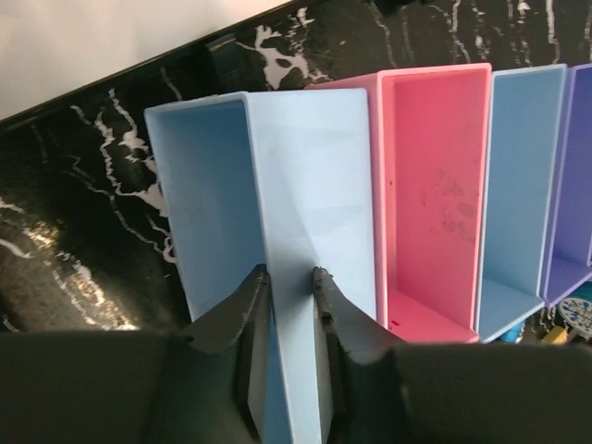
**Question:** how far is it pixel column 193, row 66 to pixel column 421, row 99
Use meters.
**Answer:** 0.122 m

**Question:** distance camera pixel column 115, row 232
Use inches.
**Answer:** 7.3 in

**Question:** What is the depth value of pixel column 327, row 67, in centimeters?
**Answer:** 21.9 cm

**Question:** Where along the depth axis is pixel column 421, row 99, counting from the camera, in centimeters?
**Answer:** 19.5 cm

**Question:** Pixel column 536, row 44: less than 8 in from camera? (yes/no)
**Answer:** No

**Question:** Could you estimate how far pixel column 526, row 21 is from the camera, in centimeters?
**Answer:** 29.5 cm

